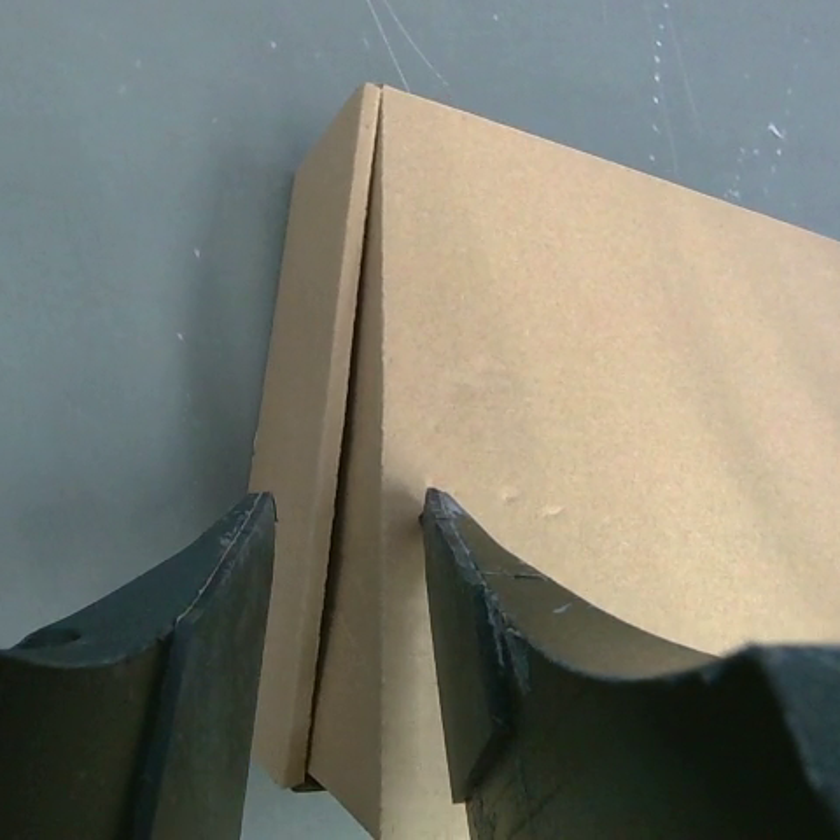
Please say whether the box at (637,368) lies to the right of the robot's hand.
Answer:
Yes
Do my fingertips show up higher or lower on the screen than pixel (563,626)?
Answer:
Higher
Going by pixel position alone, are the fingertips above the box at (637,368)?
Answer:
No
